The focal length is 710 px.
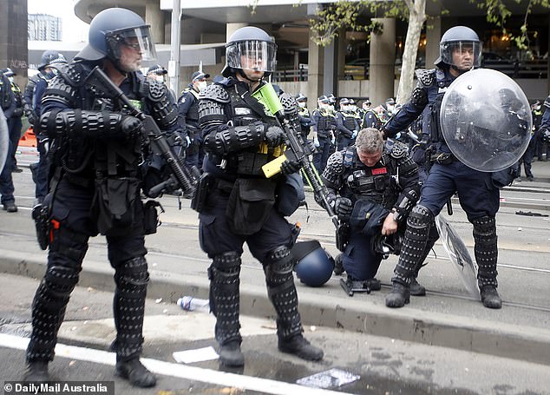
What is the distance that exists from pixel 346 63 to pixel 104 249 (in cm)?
2761

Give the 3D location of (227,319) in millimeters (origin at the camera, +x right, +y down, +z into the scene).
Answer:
(-277, 711, 4176)

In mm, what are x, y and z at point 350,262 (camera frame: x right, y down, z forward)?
(585, 507, 5559)

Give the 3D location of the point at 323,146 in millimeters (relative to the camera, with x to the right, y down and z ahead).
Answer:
(1144, -1216, 16938)

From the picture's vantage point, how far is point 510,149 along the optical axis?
4836mm

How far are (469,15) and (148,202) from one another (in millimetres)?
26285

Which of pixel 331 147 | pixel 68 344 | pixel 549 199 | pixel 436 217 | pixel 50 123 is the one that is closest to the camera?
pixel 50 123

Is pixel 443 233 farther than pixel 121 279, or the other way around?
pixel 443 233

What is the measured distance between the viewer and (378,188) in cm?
555

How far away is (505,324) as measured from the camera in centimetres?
467

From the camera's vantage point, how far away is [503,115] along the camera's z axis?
4.82 m

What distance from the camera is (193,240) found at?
24.8 feet

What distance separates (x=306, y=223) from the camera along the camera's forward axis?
8.92 metres

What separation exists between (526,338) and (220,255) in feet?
6.46

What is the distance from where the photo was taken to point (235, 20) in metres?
30.0

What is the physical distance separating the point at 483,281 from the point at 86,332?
9.27ft

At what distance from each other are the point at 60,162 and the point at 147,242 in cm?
369

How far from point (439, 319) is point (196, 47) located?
98.9ft

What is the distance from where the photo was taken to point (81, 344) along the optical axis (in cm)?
444

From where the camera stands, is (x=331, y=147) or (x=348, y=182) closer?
(x=348, y=182)

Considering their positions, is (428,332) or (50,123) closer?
(50,123)

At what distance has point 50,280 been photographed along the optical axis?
3.71m

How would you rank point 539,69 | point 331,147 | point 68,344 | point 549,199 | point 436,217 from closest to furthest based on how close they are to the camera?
point 68,344 < point 436,217 < point 549,199 < point 331,147 < point 539,69
